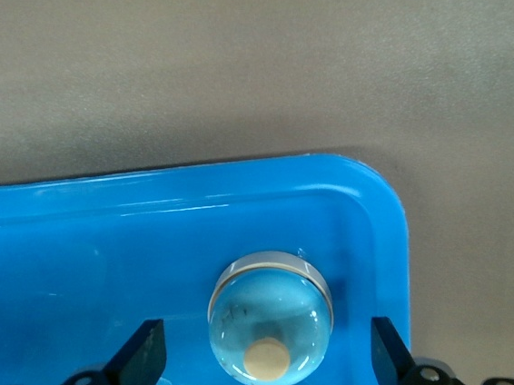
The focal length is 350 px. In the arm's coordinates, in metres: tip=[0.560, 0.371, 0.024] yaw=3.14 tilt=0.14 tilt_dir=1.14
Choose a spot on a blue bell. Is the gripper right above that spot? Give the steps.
Blue bell: at (269, 318)
Where the gripper would land: (267, 324)
Offset right in the picture ≈ 0.002 m
Offset up in the picture ≈ 0.010 m
Picture right, in the arm's axes = (cos(yaw), sin(yaw)) = (cos(3.14), sin(3.14)) = (-1.000, 0.002)
Picture up, in the arm's axes = (-sin(yaw), cos(yaw)) = (-0.002, -1.000)
Move = offset right × picture right + offset up × picture up = 0.002 × (-1.000, 0.002) + 0.010 × (-0.002, -1.000) = (-0.002, -0.010) m
Target = tip + move = (0.560, 0.371) + (-0.002, -0.010) = (0.558, 0.361) m
Length of the move = √((-0.002)² + (-0.010)²) = 0.010 m
Lined up (within 0.02 m)? 0.010 < 0.02, so yes
